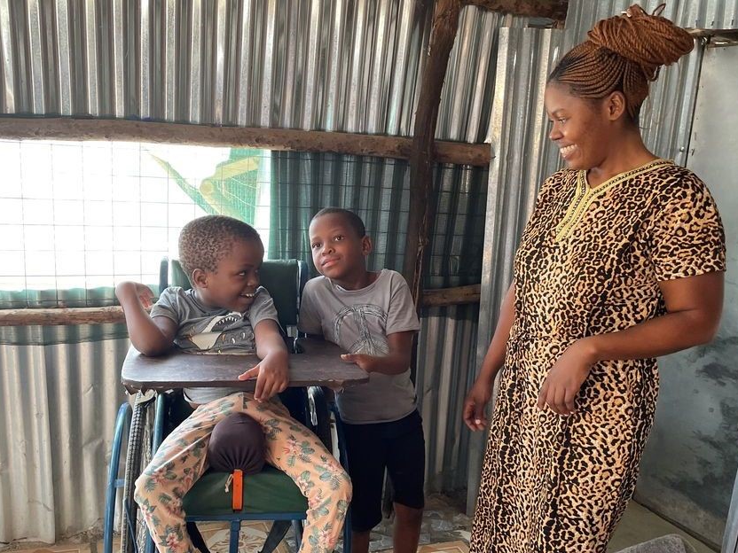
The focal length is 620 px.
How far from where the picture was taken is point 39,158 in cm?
244

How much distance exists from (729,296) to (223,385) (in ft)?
7.95

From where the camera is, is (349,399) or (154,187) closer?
(349,399)

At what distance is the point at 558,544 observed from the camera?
5.19 feet

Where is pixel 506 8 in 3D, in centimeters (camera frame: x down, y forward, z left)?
(-128, 300, -65)

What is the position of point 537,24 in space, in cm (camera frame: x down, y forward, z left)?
(-125, 314, -83)

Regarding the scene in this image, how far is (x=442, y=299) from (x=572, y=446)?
1673 millimetres

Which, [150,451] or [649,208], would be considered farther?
[150,451]

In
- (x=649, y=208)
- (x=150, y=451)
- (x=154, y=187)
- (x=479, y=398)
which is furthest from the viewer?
(x=154, y=187)

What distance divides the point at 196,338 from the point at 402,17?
5.80 feet

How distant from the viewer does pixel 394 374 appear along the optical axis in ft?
6.76

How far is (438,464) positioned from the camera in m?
3.44

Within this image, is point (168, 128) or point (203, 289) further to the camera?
point (168, 128)

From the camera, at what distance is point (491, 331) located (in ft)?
10.4

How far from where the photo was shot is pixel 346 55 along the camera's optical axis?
2768 millimetres

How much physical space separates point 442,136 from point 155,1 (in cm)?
144

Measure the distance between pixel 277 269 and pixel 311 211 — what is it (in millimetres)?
594

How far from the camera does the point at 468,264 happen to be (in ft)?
10.8

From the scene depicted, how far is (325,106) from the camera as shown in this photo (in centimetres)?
279

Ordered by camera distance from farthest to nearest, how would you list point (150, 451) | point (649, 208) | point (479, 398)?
1. point (150, 451)
2. point (479, 398)
3. point (649, 208)

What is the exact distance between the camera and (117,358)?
2696 millimetres

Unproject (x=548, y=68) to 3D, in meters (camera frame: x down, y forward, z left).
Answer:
(-0.98, 2.97, -0.84)

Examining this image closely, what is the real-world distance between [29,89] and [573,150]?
80.4 inches
